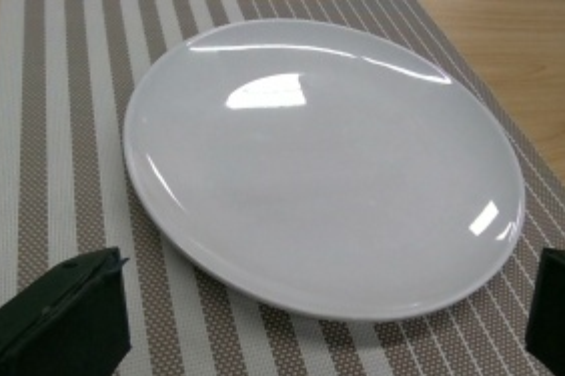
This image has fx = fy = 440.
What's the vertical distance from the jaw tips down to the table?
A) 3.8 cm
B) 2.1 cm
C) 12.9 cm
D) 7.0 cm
D
